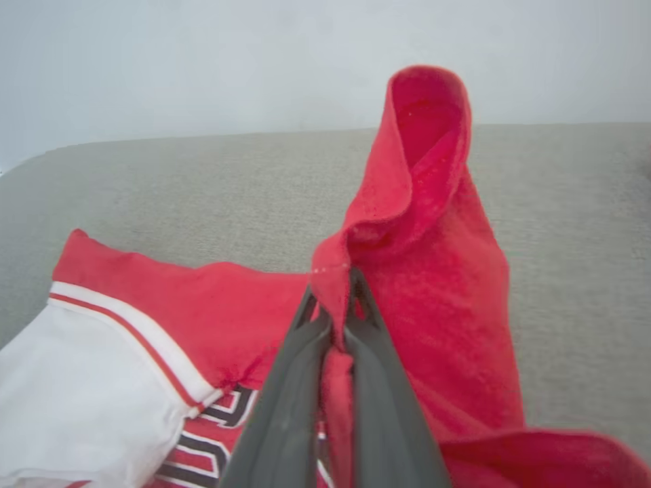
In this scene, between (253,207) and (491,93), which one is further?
(491,93)

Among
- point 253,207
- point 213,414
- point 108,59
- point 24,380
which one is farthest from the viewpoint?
point 108,59

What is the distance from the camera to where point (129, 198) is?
13.51 inches

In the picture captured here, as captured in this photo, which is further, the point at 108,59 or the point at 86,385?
the point at 108,59

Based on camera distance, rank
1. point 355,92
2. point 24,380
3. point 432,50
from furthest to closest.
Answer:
point 355,92
point 432,50
point 24,380

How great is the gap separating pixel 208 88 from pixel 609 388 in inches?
25.10

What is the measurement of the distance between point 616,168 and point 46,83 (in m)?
0.932

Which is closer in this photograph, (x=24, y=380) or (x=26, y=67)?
(x=24, y=380)

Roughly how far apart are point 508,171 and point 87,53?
71.2 cm

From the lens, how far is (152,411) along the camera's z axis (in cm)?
17.3

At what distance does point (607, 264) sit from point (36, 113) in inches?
40.55

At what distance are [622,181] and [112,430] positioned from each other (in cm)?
36.0

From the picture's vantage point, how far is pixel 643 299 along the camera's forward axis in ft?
0.552

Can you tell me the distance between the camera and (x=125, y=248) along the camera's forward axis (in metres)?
0.285

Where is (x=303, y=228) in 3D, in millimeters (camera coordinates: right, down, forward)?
(-16, -12, 257)

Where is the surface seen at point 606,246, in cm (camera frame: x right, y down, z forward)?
(17.6, 0.2, 19.5)

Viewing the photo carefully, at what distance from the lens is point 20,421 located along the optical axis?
0.183 m

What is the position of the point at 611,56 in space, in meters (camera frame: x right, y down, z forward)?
(0.347, -0.228, 0.370)

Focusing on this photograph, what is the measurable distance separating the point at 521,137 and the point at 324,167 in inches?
7.29

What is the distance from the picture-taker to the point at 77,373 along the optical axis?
0.195m

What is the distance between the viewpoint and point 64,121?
74.7 cm

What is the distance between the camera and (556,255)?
0.198 metres

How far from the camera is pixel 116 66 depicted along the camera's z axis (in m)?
0.599
